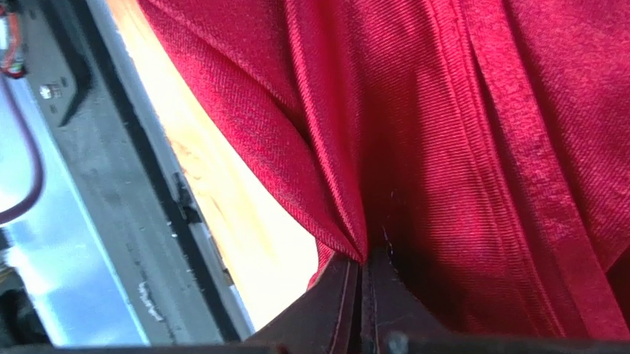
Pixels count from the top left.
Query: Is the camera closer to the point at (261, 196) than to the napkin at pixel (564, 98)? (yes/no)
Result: no
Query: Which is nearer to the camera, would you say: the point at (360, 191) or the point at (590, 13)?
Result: point at (590, 13)
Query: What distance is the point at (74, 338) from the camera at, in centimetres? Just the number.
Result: 57.6
